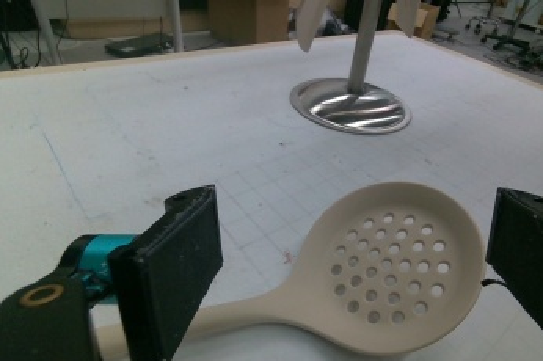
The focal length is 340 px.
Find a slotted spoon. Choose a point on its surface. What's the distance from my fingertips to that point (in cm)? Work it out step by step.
Where the fingertips would meet: pixel (349, 210), depth ≈ 11.4 cm
Slotted spoon: pixel (379, 291), depth ≈ 18.9 cm
Ahead = object depth - fingertip depth = 18.9 - 11.4 = 7.5 cm
Right of the fingertips ≈ 2.3 cm
Down from the fingertips ≈ 5.0 cm
Distance = sqrt(ahead^2 + right^2 + down^2) = sqrt(7.5^2 + 2.3^2 + 5.0^2) = 9.3 cm
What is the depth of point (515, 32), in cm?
363.6
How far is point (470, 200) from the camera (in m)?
0.30
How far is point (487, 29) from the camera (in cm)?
370.7
